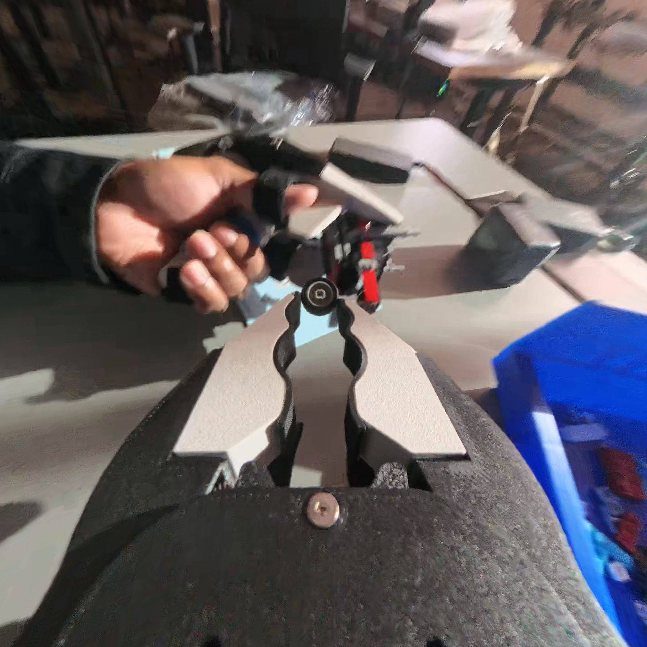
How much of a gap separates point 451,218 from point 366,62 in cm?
82.1

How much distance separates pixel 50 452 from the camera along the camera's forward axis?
17.2cm

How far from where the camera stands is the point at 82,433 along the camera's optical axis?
18.0 centimetres

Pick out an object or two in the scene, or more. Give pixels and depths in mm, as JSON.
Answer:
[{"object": "grey table", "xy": [87, 332], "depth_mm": 221}, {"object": "blue bin", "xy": [577, 402], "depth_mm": 235}, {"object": "dark box", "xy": [507, 241], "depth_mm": 284}, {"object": "small black wheel", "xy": [319, 293], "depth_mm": 144}]

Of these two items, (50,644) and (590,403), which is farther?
(590,403)

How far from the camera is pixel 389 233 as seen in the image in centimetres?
19.6

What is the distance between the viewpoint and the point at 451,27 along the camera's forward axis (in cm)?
100.7

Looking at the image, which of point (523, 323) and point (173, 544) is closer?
point (173, 544)

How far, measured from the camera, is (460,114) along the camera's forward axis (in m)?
3.269

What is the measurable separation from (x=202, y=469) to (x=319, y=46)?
55.21 inches

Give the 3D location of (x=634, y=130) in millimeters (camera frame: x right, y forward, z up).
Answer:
(2344, 2049, 1454)

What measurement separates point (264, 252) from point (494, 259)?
0.250 metres

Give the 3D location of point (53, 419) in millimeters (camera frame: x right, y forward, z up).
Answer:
(-182, 183, -65)

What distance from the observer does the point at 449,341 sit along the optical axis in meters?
0.263

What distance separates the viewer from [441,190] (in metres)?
0.428

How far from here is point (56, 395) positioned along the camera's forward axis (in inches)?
7.56

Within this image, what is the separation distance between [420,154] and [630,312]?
0.444 metres
